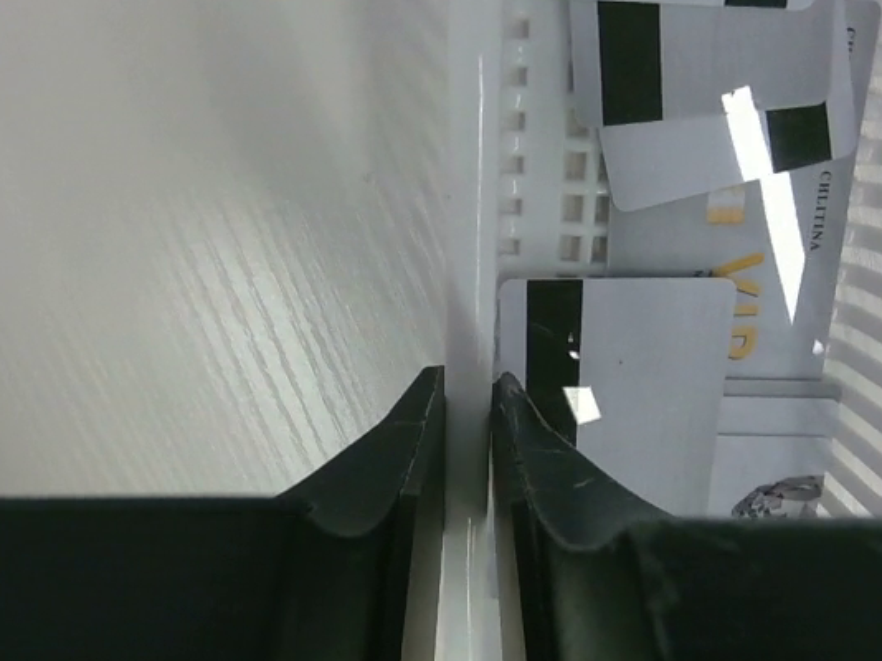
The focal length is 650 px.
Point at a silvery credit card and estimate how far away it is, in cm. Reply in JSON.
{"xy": [649, 61], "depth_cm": 13.6}
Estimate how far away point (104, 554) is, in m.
0.032
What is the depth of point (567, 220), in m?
0.152
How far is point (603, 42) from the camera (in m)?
0.135
